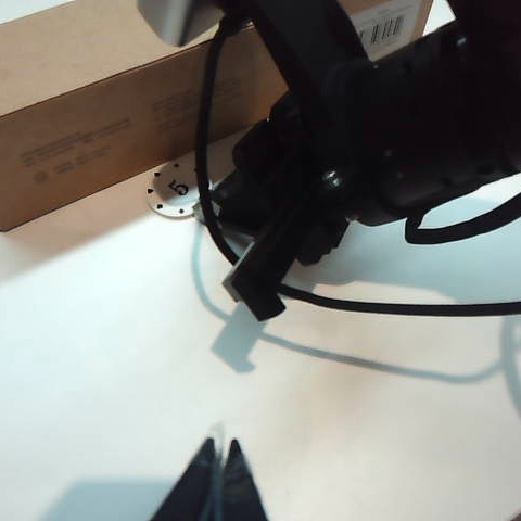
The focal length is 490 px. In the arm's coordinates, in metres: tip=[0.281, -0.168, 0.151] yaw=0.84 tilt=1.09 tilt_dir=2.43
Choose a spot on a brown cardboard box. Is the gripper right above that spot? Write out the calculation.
Brown cardboard box: at (45, 107)
Spot straight below the gripper: below the image
Offset right in the image ≈ -0.095 m
Offset up in the image ≈ 0.157 m
Image right, in the arm's axes = (cos(yaw), sin(yaw)) = (cos(0.84), sin(0.84)) = (0.667, 0.745)
Image up, in the arm's axes = (-sin(yaw), cos(yaw)) = (-0.745, 0.667)
Move = offset right × image right + offset up × image up = -0.095 × (0.667, 0.745) + 0.157 × (-0.745, 0.667) = (-0.180, 0.034) m
New position = tip + move = (0.281, -0.168) + (-0.180, 0.034) = (0.101, -0.134) m
Distance to move = √((-0.180)² + 0.034²) = 0.183 m
Lined up (within 0.02 m)? 0.183 ≥ 0.02, so no
